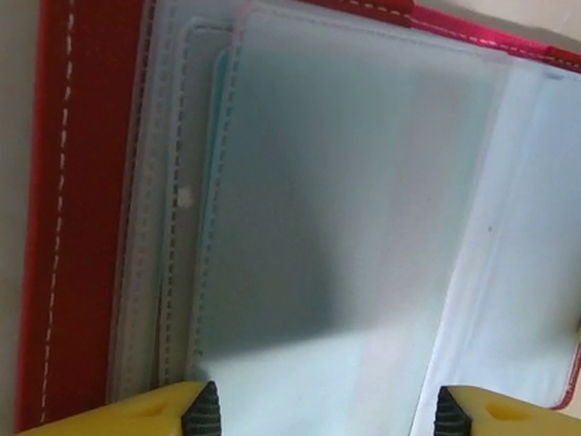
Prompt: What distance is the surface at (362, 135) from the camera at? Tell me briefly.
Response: Maybe 3.6 inches.

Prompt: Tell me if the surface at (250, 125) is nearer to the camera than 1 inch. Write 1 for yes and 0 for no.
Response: 0

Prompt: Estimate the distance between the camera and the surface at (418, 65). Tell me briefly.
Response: Somewhere near 3.7 inches.

